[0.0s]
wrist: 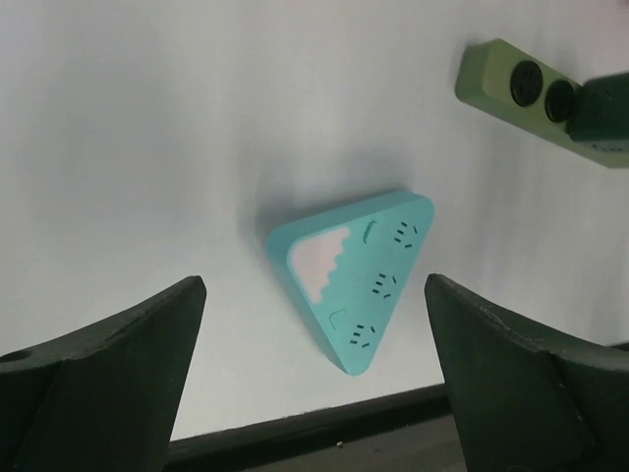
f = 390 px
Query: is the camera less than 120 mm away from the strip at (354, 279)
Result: No.
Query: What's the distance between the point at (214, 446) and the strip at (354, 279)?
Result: Close to 170 mm.
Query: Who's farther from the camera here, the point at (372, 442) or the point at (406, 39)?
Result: Probably the point at (372, 442).
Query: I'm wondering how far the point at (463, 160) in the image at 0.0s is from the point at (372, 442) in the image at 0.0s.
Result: Roughly 272 mm.
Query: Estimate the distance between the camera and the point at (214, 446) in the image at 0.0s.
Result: The depth is 294 mm.
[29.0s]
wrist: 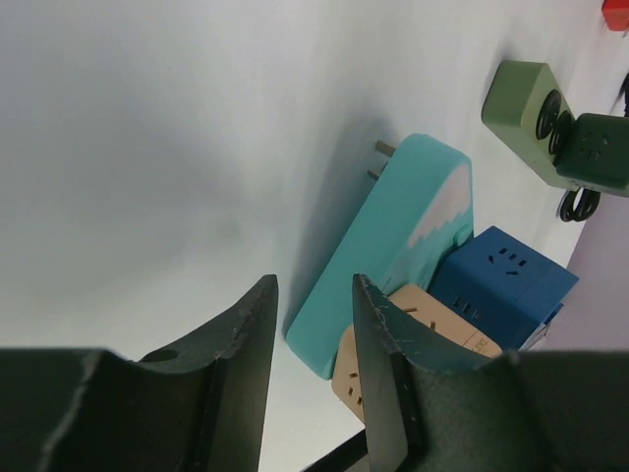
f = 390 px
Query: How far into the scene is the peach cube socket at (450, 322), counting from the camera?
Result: Looks like 186 mm.
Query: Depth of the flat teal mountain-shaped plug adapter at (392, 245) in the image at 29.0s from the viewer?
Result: Its depth is about 184 mm.
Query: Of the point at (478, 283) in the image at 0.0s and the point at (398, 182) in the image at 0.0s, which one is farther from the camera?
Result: Farther: the point at (478, 283) in the image at 0.0s
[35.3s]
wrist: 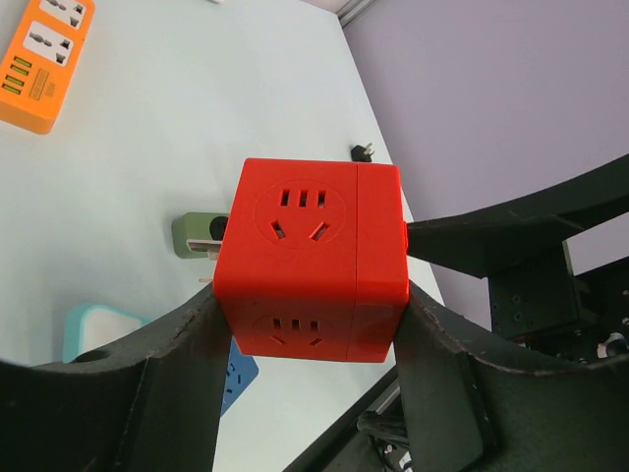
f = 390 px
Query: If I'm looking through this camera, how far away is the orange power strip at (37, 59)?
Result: The orange power strip at (37, 59) sits about 349 mm away.
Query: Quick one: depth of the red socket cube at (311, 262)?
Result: The depth is 114 mm.
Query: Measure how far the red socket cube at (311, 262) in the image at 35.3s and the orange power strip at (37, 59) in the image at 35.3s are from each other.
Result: About 384 mm apart.
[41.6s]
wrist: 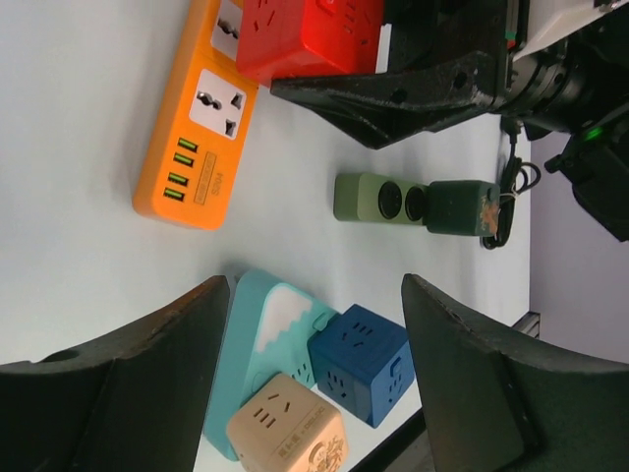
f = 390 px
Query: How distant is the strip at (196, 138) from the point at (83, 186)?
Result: About 69 mm, straight-line.
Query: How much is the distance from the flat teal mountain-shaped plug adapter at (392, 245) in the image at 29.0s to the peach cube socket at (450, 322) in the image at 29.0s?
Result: It comes to 47 mm.
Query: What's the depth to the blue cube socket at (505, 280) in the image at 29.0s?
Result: It's roughly 214 mm from the lens.
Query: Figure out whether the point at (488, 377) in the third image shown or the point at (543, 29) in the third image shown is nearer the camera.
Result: the point at (488, 377) in the third image shown
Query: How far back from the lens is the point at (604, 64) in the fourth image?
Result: Around 224 mm.
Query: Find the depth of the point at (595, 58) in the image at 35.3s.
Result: Around 616 mm.
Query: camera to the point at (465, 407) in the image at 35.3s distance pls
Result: Maybe 75 mm.
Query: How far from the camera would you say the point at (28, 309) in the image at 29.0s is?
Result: Somewhere near 119 mm.
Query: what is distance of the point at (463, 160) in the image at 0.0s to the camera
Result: Approximately 343 mm.
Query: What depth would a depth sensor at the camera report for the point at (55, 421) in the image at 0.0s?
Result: 66 mm from the camera.
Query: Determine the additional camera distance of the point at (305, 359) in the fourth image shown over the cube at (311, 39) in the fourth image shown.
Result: My estimate is 112 mm.
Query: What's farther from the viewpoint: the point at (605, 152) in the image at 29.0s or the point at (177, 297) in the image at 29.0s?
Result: It's the point at (605, 152) in the image at 29.0s.
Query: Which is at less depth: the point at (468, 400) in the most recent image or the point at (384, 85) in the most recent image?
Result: The point at (468, 400) in the most recent image, I think.
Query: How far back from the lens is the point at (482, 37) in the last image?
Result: The point at (482, 37) in the last image sits about 190 mm away.
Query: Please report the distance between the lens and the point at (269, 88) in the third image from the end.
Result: It's 151 mm away.
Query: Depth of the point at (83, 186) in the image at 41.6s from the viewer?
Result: 218 mm from the camera.
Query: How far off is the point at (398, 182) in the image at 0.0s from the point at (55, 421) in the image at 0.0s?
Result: Around 289 mm, point to point.
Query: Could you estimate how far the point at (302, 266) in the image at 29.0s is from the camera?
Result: The point at (302, 266) in the image at 29.0s sits about 203 mm away.
